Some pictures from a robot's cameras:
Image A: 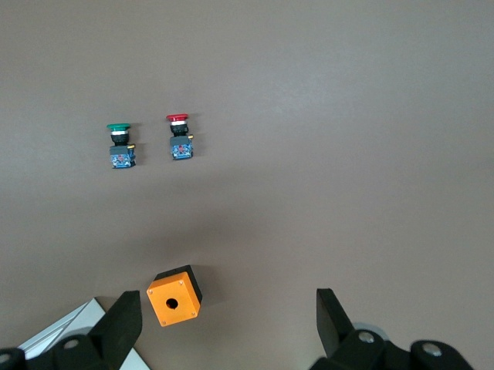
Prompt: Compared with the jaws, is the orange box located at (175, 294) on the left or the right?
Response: left

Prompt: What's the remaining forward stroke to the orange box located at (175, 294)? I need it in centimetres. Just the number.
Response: 35.4

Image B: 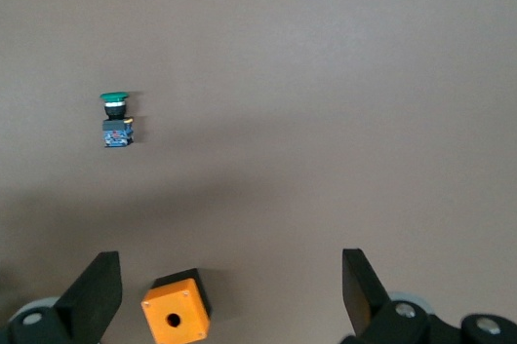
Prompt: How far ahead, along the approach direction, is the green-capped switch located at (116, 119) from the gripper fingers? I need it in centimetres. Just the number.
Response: 38.9

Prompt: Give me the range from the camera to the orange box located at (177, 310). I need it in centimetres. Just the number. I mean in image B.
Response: 53.1

